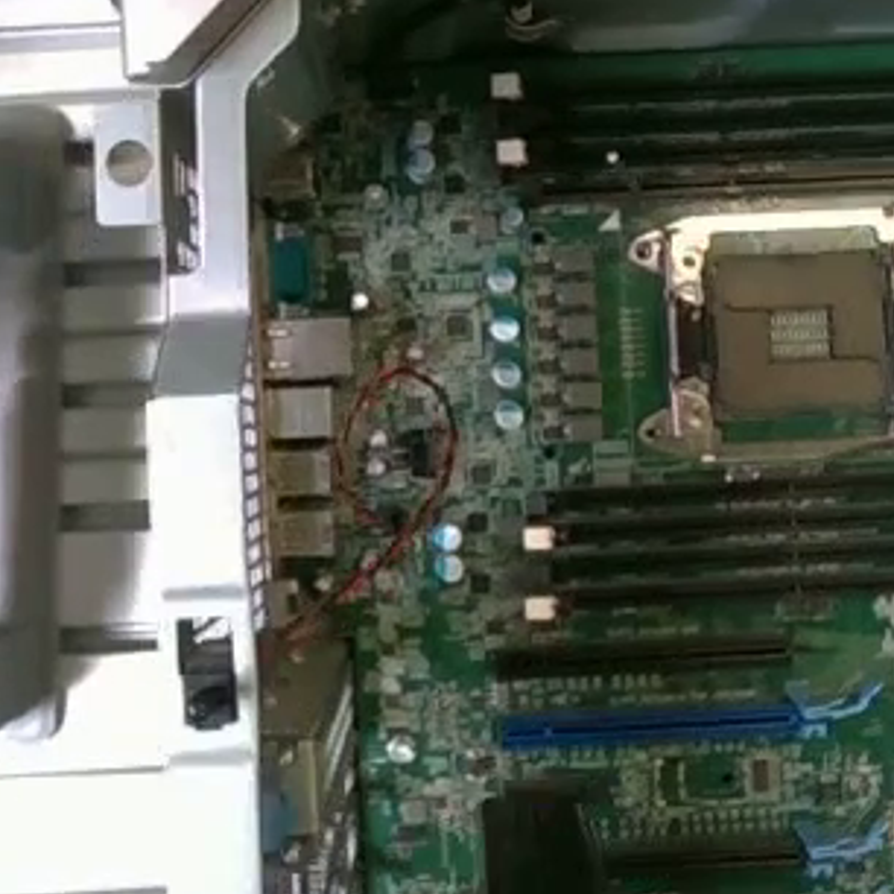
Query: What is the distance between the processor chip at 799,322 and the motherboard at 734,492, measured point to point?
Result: approx 5.7 cm
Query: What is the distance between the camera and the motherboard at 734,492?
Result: Approximately 35.5 cm.
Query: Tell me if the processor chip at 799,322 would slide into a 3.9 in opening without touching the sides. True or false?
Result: true
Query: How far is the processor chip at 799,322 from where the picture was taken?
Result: Maybe 35.9 cm.
